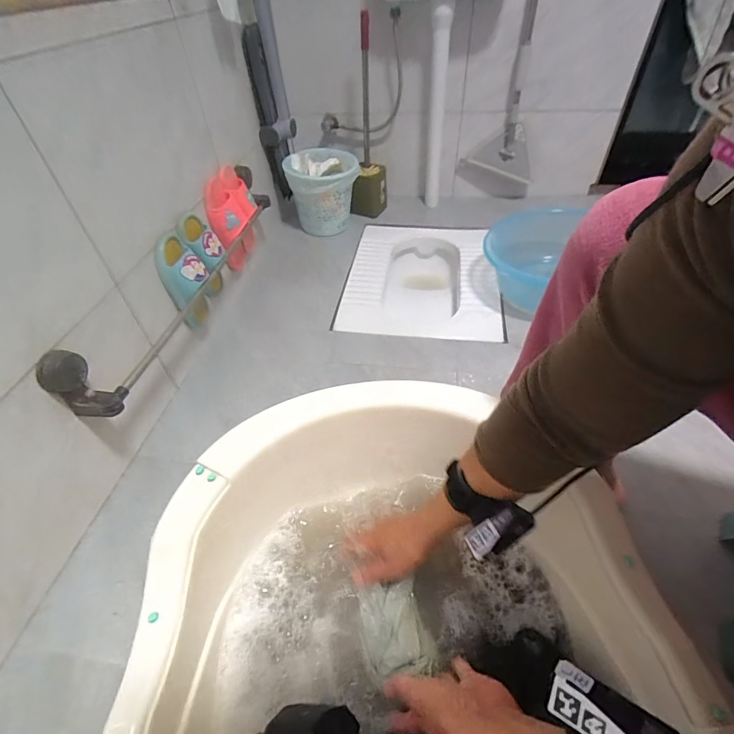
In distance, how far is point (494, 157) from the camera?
138.1 cm

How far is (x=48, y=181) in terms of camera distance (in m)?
0.540

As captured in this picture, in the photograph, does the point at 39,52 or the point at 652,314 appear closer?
the point at 652,314

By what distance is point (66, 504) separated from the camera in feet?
2.030

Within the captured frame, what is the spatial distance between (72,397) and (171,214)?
76.2 cm

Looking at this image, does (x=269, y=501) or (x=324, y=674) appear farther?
(x=269, y=501)

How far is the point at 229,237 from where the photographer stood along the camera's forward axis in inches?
38.32

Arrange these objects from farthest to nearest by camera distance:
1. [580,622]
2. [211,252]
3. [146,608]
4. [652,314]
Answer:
[211,252], [580,622], [146,608], [652,314]

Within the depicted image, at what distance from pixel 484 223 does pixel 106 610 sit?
1.480 m

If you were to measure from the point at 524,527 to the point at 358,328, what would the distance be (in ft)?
2.311

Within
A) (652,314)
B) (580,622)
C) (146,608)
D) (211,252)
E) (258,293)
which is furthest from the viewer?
(258,293)

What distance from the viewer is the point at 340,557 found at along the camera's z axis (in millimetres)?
553

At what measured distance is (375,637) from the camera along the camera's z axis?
19.25 inches

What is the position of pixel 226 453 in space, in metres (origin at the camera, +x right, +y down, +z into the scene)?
(-0.180, 0.111, 0.512)

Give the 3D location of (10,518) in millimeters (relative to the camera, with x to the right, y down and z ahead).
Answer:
(-477, 203, 536)

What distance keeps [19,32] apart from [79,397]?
0.478 meters

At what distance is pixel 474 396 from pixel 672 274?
0.361 meters

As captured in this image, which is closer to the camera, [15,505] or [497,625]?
[497,625]

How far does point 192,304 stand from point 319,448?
471 millimetres

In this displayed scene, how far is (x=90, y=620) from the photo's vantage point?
1.858 feet

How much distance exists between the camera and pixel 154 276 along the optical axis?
76.8 centimetres

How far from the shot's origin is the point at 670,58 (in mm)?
1276

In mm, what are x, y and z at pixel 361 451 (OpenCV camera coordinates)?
(-8, 128, 602)
